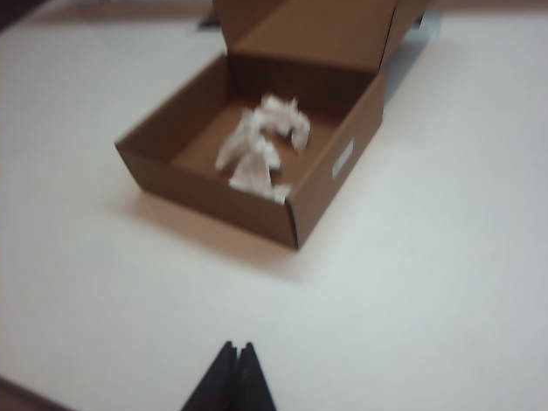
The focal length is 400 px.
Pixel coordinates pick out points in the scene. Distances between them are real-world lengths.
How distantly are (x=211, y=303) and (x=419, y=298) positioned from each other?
16.3cm

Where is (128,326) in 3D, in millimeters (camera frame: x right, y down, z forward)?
(-119, 99, 328)

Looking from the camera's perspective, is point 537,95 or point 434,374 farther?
point 537,95

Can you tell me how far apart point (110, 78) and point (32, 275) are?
36.3 centimetres

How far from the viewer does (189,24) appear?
707mm

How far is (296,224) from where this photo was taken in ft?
1.04

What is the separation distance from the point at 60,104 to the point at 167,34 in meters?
0.22

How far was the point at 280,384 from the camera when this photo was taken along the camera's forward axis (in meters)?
0.27

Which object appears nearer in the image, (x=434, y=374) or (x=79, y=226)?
(x=434, y=374)

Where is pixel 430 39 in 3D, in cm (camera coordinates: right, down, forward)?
(20.4, -21.6, 51.8)

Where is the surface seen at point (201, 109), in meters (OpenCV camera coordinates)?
(-0.086, -0.113, 0.471)

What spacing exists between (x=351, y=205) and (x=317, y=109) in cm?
14.9

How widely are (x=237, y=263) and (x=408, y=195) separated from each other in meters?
0.17

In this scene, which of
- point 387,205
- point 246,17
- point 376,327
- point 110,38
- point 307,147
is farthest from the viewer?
point 110,38

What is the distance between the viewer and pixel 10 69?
0.74m

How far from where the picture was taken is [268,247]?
0.35m

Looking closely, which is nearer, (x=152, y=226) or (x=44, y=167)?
(x=152, y=226)

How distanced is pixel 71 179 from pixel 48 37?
1.648ft

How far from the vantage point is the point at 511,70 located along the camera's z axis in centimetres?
44.4

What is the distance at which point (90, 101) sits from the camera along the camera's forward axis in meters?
0.59

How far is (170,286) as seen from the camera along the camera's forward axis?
347 mm

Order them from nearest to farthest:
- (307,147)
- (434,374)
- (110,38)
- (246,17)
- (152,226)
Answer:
(434,374)
(152,226)
(307,147)
(246,17)
(110,38)

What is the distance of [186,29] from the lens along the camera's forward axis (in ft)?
2.28
